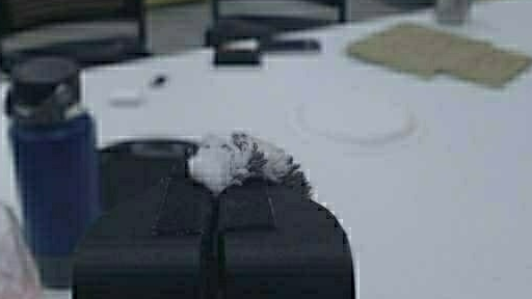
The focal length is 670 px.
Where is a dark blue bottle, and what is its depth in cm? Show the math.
Position in the image: (53, 131)
Endpoints: (17, 178), (98, 165)
Apparent span = sqrt((98 - 17)^2 + (178 - 165)^2) = 82 px
Physical span: about 7.8 cm
Distance = focal length * physical span / apparent span = 670 * 7.8 / 82 = 63.7 cm
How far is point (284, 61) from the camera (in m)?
1.27
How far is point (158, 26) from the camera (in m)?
4.02
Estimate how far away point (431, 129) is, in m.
1.02
